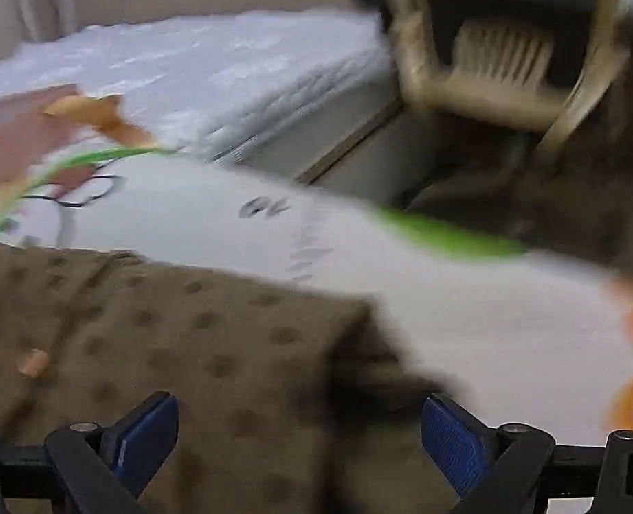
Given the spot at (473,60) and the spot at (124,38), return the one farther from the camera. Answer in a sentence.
It's the spot at (124,38).
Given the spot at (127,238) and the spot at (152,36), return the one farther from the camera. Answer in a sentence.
It's the spot at (152,36).
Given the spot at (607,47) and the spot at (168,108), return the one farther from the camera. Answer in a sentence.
It's the spot at (607,47).
